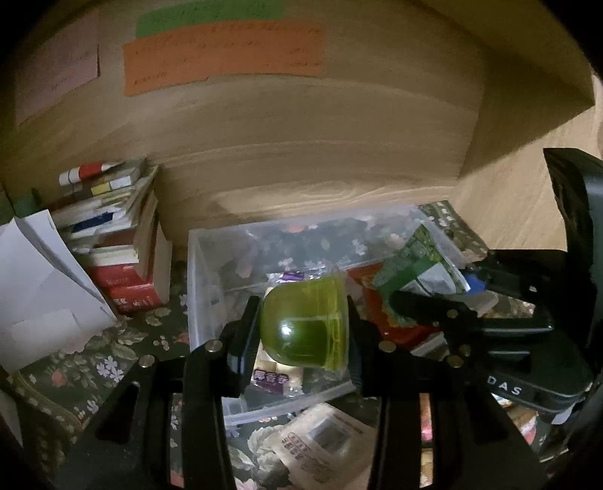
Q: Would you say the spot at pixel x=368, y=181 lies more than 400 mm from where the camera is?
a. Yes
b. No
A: b
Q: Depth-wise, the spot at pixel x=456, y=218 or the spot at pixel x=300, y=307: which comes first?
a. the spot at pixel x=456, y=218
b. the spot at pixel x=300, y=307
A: b
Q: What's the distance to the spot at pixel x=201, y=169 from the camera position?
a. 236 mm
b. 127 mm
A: a
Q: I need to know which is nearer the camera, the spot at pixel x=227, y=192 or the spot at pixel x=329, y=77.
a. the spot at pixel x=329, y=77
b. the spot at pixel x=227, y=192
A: a
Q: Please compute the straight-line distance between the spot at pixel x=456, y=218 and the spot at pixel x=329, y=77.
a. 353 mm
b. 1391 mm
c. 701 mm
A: a
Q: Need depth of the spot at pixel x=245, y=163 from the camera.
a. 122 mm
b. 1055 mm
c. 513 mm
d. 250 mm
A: d
